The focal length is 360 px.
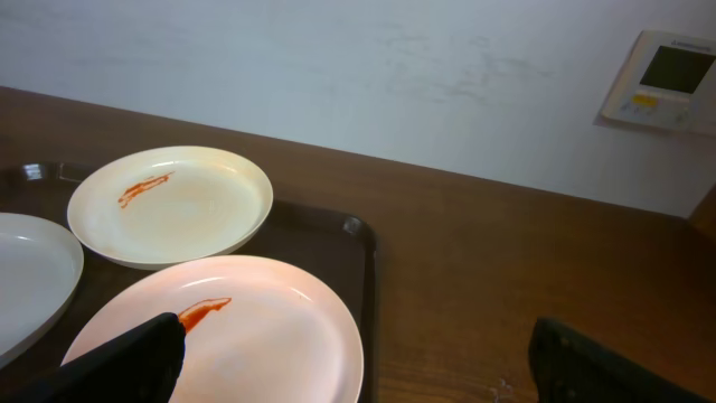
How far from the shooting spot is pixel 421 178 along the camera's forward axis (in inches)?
22.84

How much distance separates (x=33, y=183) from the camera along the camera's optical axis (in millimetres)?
392

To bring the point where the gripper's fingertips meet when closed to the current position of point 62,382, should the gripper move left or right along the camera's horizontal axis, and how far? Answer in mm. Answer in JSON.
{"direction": "left", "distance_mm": 49}

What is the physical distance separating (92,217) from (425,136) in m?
0.46

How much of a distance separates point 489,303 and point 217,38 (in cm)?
51.8

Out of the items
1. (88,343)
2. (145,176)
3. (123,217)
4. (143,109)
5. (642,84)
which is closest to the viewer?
(88,343)

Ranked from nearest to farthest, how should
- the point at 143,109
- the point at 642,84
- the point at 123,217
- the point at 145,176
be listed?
the point at 123,217 < the point at 145,176 < the point at 642,84 < the point at 143,109

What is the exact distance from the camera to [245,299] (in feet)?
0.97

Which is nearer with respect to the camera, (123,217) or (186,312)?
(186,312)

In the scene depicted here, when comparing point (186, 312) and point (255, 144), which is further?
point (255, 144)

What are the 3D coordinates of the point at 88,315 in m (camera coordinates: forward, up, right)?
(0.266, -0.085, -0.197)

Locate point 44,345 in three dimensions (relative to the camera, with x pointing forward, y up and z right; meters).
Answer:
(0.242, -0.098, -0.209)

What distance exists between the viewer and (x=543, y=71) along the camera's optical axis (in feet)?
1.75

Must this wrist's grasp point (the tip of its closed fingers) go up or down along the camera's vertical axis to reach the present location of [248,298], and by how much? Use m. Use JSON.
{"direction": "down", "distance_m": 0.046}

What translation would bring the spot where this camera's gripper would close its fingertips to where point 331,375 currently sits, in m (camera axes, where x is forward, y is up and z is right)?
(0.156, -0.087, -0.016)

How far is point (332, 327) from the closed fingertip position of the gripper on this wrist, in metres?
0.19

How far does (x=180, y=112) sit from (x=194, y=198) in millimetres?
280

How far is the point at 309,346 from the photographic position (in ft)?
0.89

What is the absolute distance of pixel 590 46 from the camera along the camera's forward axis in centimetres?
51.1

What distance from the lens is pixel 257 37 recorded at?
538 mm

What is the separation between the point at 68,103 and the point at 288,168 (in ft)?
1.29

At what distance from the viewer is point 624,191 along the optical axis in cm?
61.7

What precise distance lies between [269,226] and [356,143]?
0.26 meters

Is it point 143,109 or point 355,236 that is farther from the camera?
point 143,109

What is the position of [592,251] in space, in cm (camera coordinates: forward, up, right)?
(48.0, -6.8, 31.7)

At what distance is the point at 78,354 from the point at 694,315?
575 mm

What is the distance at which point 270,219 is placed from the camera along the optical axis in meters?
0.41
